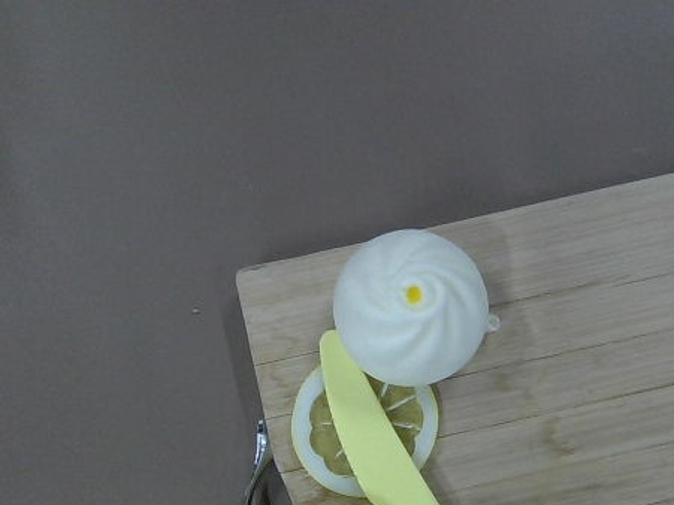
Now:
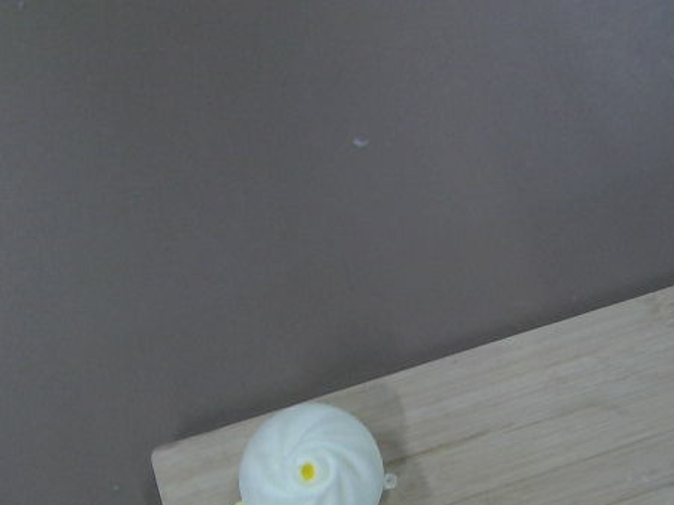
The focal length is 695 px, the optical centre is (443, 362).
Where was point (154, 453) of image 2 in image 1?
[239, 273]
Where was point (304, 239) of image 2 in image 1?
[410, 61]
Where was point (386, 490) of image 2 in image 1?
[488, 333]
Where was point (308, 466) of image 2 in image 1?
[414, 290]
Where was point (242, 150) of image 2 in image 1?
out of view
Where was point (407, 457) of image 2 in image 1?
[510, 302]
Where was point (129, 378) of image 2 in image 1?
[215, 197]
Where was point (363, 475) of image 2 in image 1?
[471, 309]
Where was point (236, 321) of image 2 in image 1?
[332, 145]
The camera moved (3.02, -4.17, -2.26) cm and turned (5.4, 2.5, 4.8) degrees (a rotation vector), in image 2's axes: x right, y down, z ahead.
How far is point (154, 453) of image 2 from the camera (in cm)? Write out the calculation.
Match in image 1: (239, 273)
Lens distortion: small
With the camera's turn undone = (239, 273) rotated by (-5.4, -2.5, -4.8) degrees = (203, 357)
Disparity in y = 357 - 453 = -96 px
Pixels from centre = 357 - 362 = -5 px
Depth = (focal length · move down - pixels from centre · move ahead) / disparity = (695 · (-4.17) - (-5) · (-2.26)) / (-96) = (-2898.15 - 11.3) / (-96) = -2909.45 / (-96) = 30.3 cm
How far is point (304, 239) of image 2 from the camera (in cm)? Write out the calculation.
Match in image 1: (410, 61)
Lens distortion: small
With the camera's turn undone = (410, 61) rotated by (-5.4, -2.5, -4.8) degrees = (360, 140)
Disparity in y = 140 - 239 = -99 px
Pixels from centre = 140 - 362 = -222 px
Depth = (focal length · move down - pixels from centre · move ahead) / disparity = (695 · (-4.17) - (-222) · (-2.26)) / (-99) = (-2898.15 - 501.72) / (-99) = -3399.87 / (-99) = 34.3 cm
